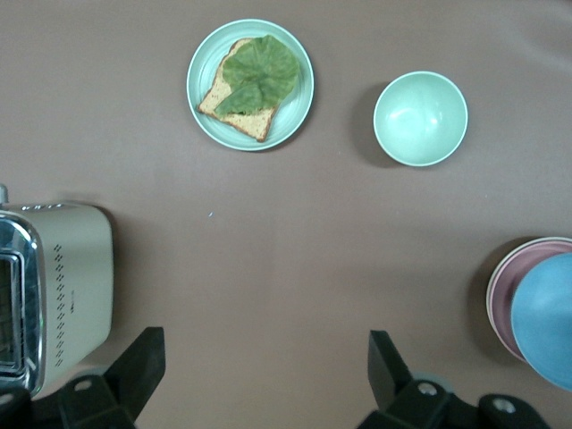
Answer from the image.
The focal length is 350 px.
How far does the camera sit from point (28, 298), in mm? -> 420 millimetres or so.
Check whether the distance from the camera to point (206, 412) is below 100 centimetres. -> Yes.
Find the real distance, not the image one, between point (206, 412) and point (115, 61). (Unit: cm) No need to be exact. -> About 62 centimetres, straight-line.
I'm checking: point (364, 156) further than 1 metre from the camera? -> No.
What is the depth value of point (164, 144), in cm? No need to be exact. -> 57 centimetres, roughly.
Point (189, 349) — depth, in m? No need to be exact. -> Estimated at 0.60 metres.
